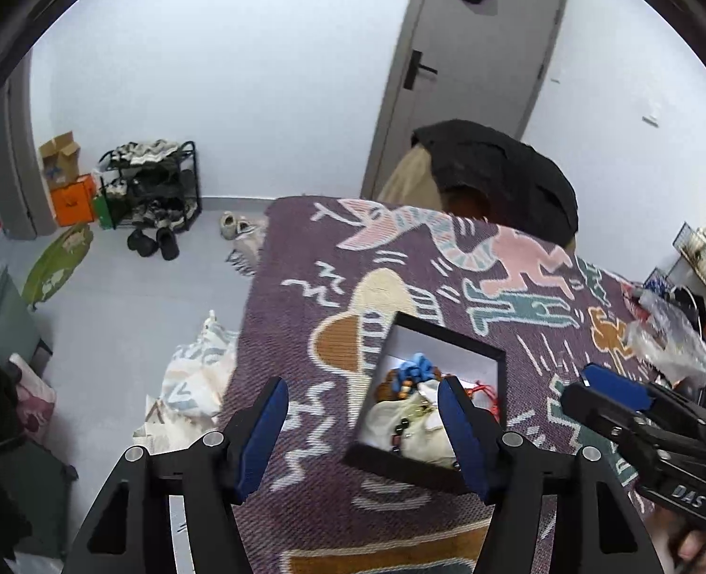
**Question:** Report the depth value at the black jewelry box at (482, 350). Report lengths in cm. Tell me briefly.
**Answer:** It's roughly 22.8 cm from the lens.

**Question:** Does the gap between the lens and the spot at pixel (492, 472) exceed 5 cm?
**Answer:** yes

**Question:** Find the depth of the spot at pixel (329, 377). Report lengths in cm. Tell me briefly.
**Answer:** The depth is 24.3 cm.

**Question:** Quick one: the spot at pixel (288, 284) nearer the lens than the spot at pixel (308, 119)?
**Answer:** yes

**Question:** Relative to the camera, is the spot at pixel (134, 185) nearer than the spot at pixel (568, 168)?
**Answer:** no

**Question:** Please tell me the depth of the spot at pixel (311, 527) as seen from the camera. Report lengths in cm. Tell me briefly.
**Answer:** It's roughly 14.9 cm from the lens.

